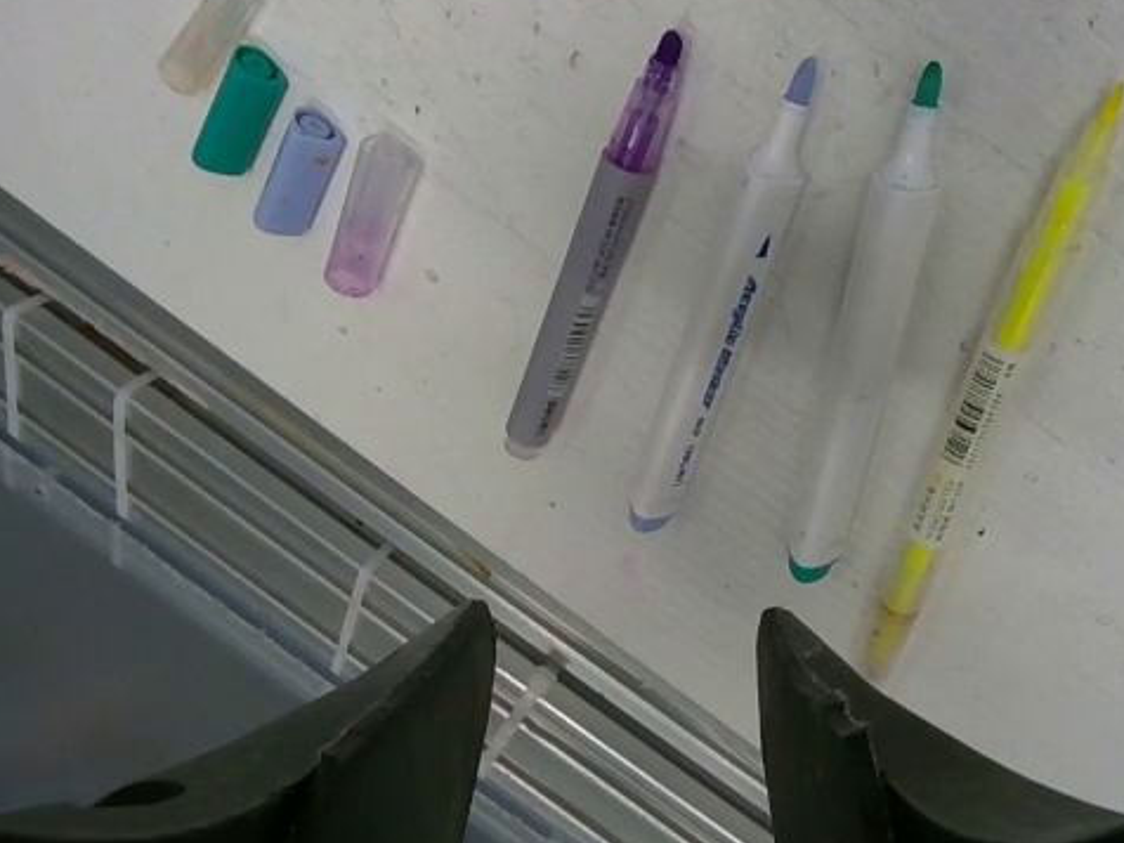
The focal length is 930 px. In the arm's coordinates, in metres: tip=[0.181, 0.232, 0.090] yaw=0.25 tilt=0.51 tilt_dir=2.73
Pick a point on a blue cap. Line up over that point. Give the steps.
Blue cap: at (312, 147)
Where the gripper would land: (776, 427)
Error right in the image ≈ -0.113 m
Error up in the image ≈ 0.051 m
Image right, in the arm's axes = (cos(yaw), sin(yaw)) = (cos(0.25), sin(0.25)) = (0.969, 0.247)
Image up, in the arm's axes = (-sin(yaw), cos(yaw)) = (-0.247, 0.969)
Move = error right × image right + error up × image up = -0.113 × (0.969, 0.247) + 0.051 × (-0.247, 0.969) = (-0.122, 0.022) m
Goal = tip + move = (0.181, 0.232) + (-0.122, 0.022) = (0.059, 0.254) m
Length of the move = √((-0.122)² + 0.022²) = 0.124 m
Already lined up (within 0.02 m)? 0.124 ≥ 0.02, so no
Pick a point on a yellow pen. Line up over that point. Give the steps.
Yellow pen: at (1077, 180)
Where the gripper would land: (776, 427)
Error right in the image ≈ 0.050 m
Error up in the image ≈ 0.059 m
Image right, in the arm's axes = (cos(yaw), sin(yaw)) = (cos(0.25), sin(0.25)) = (0.969, 0.247)
Image up, in the arm's axes = (-sin(yaw), cos(yaw)) = (-0.247, 0.969)
Move = error right × image right + error up × image up = 0.050 × (0.969, 0.247) + 0.059 × (-0.247, 0.969) = (0.034, 0.070) m
Goal = tip + move = (0.181, 0.232) + (0.034, 0.070) = (0.215, 0.302) m
Length of the move = √(0.034² + 0.070²) = 0.078 m
Already lined up (within 0.02 m)? 0.078 ≥ 0.02, so no
